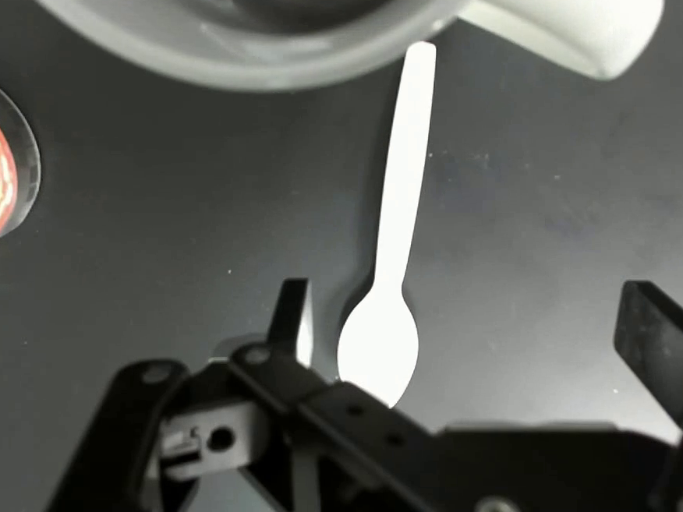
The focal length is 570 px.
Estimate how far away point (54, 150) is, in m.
0.212
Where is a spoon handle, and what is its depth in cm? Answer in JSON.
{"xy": [411, 119], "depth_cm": 20.2}
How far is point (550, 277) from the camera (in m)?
0.226
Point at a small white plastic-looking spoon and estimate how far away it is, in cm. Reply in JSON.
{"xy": [376, 345], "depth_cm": 23.3}
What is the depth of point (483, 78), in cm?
20.1
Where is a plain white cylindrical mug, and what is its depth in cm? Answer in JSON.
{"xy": [161, 4], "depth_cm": 9.6}
